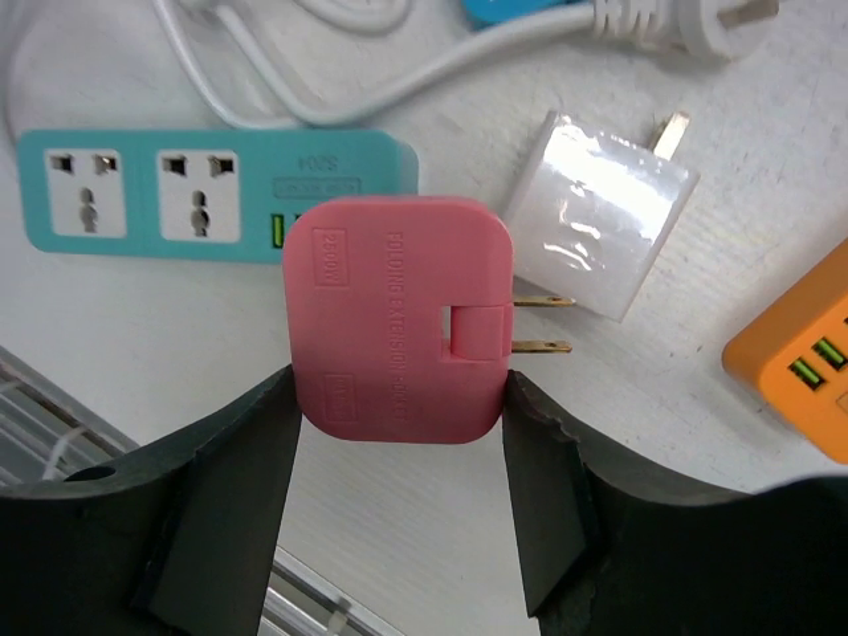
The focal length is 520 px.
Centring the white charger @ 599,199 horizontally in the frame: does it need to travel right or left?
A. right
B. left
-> B
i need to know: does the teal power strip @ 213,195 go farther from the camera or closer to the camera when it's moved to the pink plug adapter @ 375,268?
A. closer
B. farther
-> A
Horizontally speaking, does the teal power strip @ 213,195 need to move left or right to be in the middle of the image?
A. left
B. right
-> B
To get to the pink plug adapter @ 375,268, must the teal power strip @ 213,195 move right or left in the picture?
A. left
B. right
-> B
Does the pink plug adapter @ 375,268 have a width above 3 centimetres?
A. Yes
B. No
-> A
